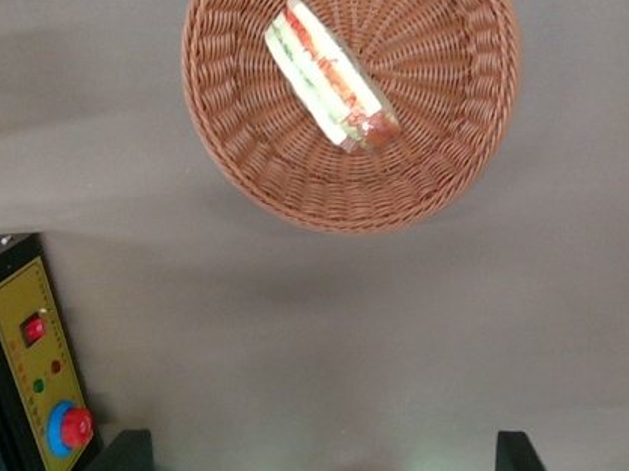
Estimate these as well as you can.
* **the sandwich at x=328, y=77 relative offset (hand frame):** Left by 1 inch, up by 6 inches, forward by 13 inches.
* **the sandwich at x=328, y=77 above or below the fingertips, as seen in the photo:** Above.
